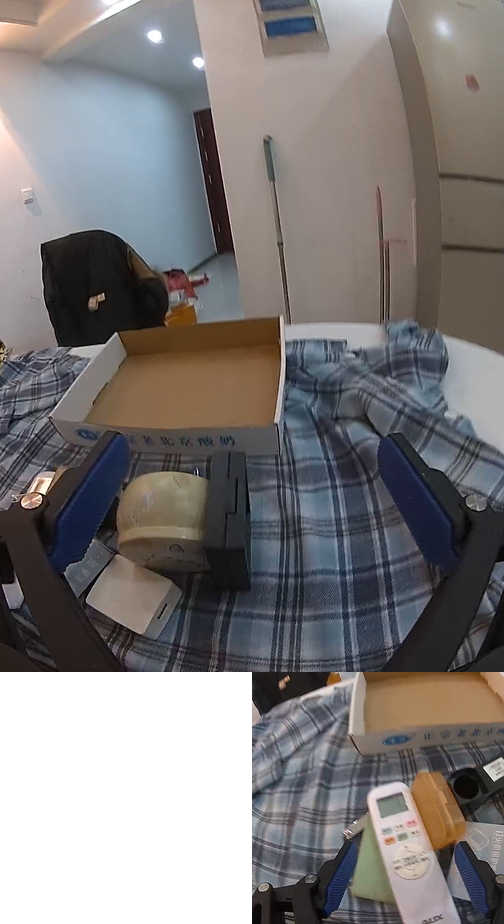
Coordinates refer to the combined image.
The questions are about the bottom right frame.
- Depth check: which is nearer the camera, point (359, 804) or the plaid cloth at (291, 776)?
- Point (359, 804).
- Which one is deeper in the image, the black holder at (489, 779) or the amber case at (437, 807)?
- The black holder.
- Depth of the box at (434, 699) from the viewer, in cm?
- 22.8 centimetres.
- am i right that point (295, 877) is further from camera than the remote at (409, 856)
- Yes.
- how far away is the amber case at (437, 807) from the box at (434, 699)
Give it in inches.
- 7.7 inches.
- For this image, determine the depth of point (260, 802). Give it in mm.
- 223 millimetres.
